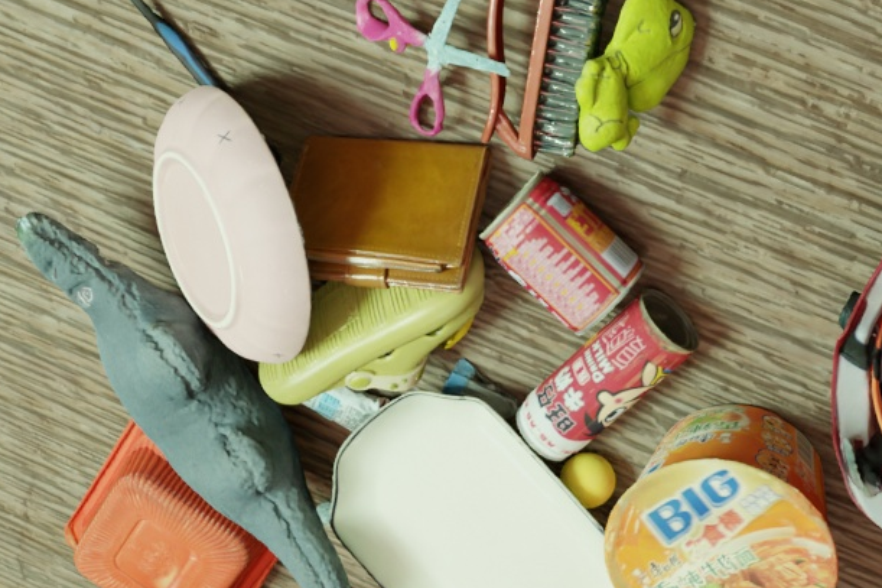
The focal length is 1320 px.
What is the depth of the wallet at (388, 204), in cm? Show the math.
Endpoints: (289, 189), (486, 189)
True size ≈ 13.0 cm
Size in pixels = 486 - 289 = 197 px
Depth = focal length × true size / size in pixels = 1320 × 13.0 / 197 = 87.1 cm
